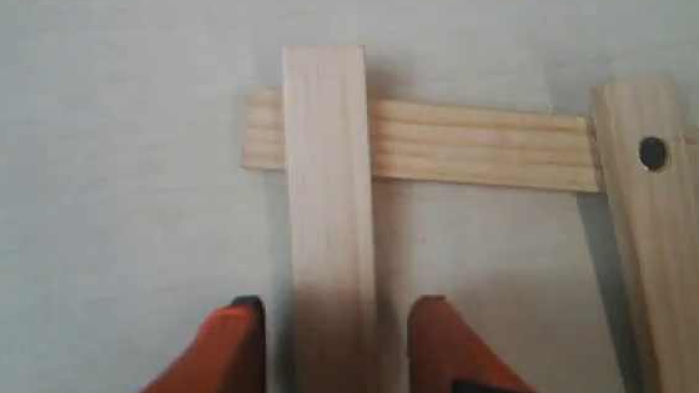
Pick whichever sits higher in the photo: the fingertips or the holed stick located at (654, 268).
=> the holed stick located at (654, 268)
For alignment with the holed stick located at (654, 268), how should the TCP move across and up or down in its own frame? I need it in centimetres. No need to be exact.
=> 7 to the right; 0 up
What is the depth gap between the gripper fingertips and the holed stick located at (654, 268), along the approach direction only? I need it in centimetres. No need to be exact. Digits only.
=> 2
